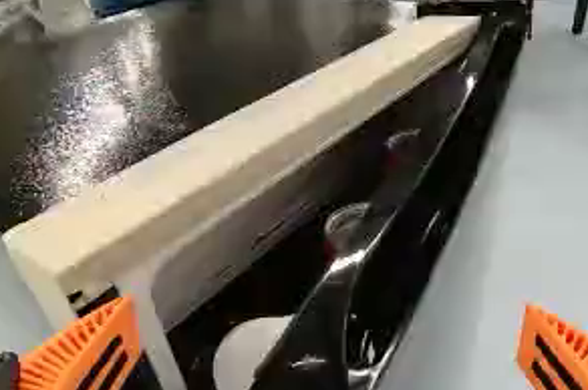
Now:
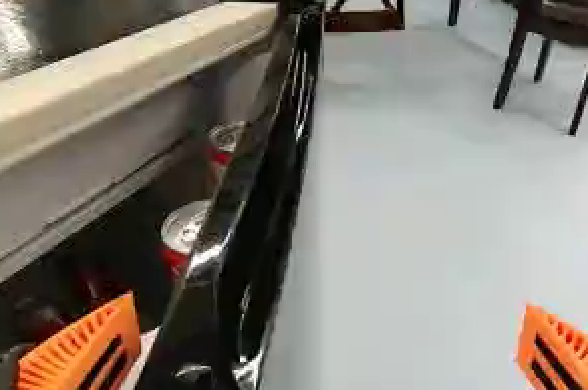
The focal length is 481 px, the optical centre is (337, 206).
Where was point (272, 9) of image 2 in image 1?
[475, 23]
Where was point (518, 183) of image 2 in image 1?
out of view
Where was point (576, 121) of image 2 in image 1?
out of view
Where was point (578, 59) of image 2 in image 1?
out of view
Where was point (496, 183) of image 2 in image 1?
out of view
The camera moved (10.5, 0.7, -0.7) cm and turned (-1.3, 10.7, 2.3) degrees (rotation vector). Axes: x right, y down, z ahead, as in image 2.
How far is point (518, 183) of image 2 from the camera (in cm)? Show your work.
Same point in image 1: out of view, so can't triangulate
Estimated depth ≈ 162.9 cm
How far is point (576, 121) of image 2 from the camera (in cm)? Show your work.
Same point in image 1: out of view, so can't triangulate
Estimated depth ≈ 194.2 cm
